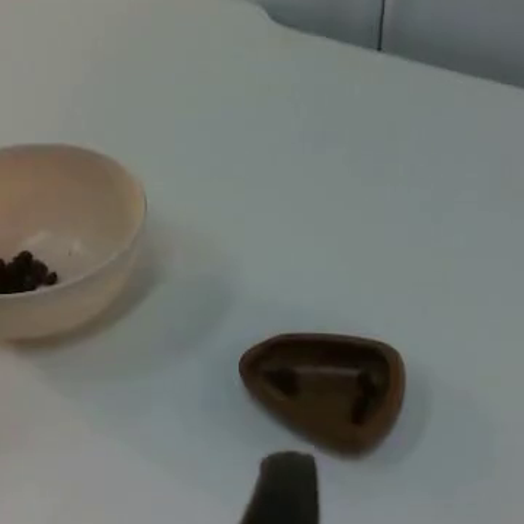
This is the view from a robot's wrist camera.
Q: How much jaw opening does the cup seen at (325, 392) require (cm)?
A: 9.0
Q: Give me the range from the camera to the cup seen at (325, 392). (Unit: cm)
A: 51.5
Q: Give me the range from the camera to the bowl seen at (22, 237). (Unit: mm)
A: 603
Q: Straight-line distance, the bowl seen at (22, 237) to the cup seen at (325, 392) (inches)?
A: 9.3
